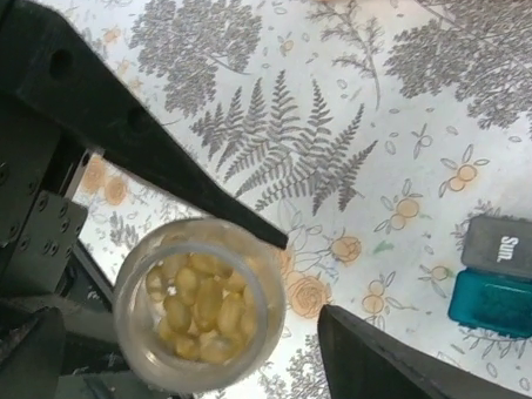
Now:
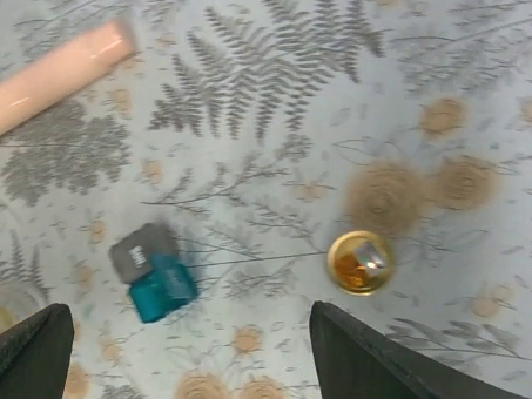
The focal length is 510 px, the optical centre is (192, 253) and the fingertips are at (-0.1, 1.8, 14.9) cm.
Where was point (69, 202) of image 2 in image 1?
[455, 123]
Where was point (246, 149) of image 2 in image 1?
out of view
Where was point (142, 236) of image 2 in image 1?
[530, 231]
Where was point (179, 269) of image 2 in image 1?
out of view
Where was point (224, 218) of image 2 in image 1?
out of view
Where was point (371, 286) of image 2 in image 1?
out of view
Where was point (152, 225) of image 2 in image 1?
out of view
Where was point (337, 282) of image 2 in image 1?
out of view
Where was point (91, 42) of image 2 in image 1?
out of view
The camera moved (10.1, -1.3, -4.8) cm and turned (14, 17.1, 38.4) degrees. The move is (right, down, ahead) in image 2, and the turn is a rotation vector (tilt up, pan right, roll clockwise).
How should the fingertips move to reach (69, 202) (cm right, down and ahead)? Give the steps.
In image 1: (455, 123)
Lens distortion: small
With the camera's turn undone = (455, 123) rotated by (-14, -17.1, -38.4) degrees = (205, 176)
Parallax in x = 205 - 69 = 136 px
Pixels from centre = 205 - 192 = 13 px
Depth = (focal length * move right - pixels from centre * move ahead) / parallax = (510 * 10.1 - 13 * (-4.8)) / 136 = (5151 - (-62.4)) / 136 = 5213.4 / 136 = 38.3 cm
Right of the camera = (x - centre x) * depth / focal length = (69 - 192) * 38.3 / 510 = -9.2 cm
Down from the camera = (y - centre y) * depth / focal length = (202 - 253) * 38.3 / 510 = -3.8 cm
Offset = (right, down, depth) - fingertips = (-9.2, -3.8, 38.3) - (-0.1, 1.8, 14.9) = (-9.1, -5.6, 23.4) cm
Between the fingers? no
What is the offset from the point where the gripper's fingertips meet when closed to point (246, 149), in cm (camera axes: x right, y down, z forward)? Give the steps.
In image 1: out of view, so can't triangulate
Estimated depth: about 32.7 cm
Right of the camera = (x - centre x) * depth / focal length = (246 - 192) * 32.7 / 510 = 3.5 cm
Down from the camera = (y - centre y) * depth / focal length = (149 - 253) * 32.7 / 510 = -6.7 cm
Offset = (right, down, depth) - fingertips = (3.5, -6.7, 32.7) - (-0.1, 1.8, 14.9) = (3.6, -8.5, 17.8) cm
Between the fingers? no
